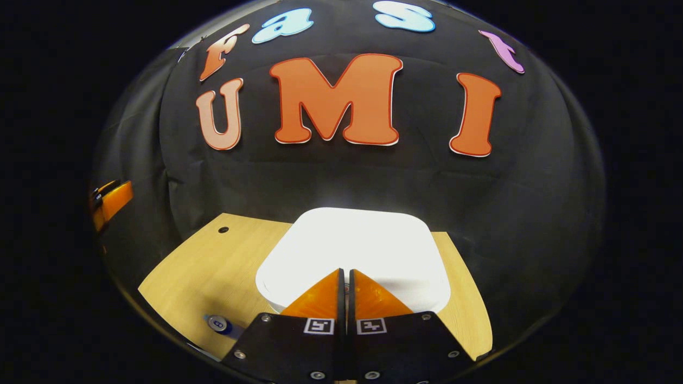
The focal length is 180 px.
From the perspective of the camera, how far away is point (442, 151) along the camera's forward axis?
16.29 inches

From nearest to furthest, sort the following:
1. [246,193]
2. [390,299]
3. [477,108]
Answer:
[390,299] → [477,108] → [246,193]

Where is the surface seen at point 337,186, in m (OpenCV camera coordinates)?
(-0.012, -0.020, 0.546)

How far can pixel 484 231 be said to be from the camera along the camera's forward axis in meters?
0.518

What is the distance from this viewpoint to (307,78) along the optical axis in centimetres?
35.5

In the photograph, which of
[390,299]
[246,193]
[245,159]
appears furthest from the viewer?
[246,193]

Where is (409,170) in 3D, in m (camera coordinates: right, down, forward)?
(0.195, -0.071, 0.470)

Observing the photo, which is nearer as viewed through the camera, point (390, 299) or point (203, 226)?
point (390, 299)

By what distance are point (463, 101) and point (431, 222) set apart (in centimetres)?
47.9

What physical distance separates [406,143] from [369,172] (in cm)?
14.4

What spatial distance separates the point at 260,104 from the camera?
1.365 feet

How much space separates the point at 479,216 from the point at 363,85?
0.636m

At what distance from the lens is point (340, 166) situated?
0.503 metres

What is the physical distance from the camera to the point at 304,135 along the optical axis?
1.500ft

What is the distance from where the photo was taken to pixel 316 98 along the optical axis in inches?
15.21

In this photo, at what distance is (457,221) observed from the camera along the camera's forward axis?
0.539m

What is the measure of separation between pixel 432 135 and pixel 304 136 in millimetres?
354

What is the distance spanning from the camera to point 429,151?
1.390 ft

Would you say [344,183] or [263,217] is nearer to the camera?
[344,183]

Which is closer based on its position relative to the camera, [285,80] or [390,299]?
[390,299]

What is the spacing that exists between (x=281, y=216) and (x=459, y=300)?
0.737 meters

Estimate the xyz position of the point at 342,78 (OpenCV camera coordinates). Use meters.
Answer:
(0.000, -0.320, 0.346)

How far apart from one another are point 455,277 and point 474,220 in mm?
262
